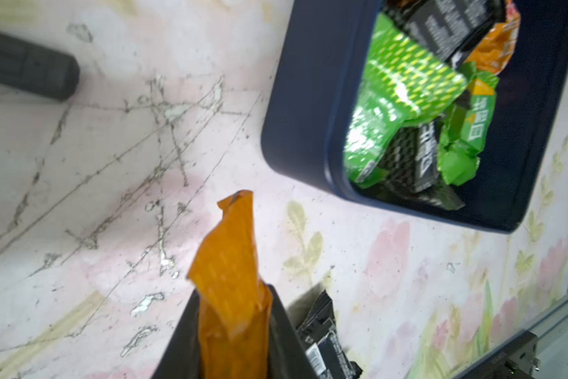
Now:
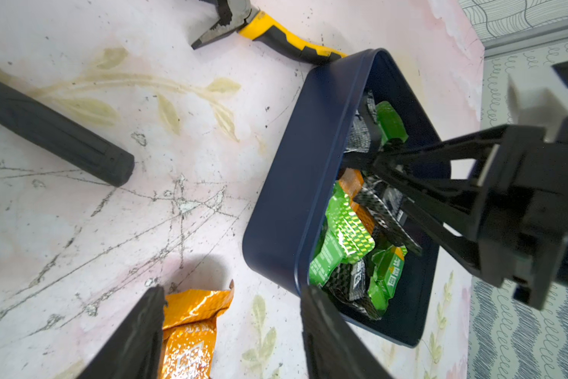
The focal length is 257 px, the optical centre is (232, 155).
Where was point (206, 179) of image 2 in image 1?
[192, 71]
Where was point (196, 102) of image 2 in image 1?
out of view
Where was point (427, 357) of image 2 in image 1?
[523, 236]
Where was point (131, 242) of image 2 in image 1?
[113, 166]
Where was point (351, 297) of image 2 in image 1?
[419, 187]
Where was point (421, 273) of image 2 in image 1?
[526, 141]
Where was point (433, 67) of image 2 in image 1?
out of view
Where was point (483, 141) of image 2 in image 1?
moved
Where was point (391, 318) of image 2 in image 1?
[477, 203]
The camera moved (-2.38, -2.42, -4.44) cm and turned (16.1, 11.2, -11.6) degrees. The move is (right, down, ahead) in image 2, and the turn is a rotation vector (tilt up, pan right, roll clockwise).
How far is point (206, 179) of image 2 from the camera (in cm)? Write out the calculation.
Same point in image 1: (192, 71)
Lens distortion: small
Without the rotation = (192, 71) rotated by (-16.1, -11.2, 11.6) degrees = (153, 133)
Shift in x = 153 − 206 = -53 px
Pixels from centre = 153 − 232 = -79 px
Depth = (focal length × move right − pixels from centre × move ahead) ÷ shift = (257 × (-2.38) − (-79) × (-4.44)) ÷ (-53) = (-611.66 − 350.76) ÷ (-53) = -962.42 ÷ (-53) = 18.2 cm
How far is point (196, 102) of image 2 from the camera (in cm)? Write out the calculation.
Same point in image 1: out of view, so can't triangulate
Estimated depth ≈ 17.4 cm
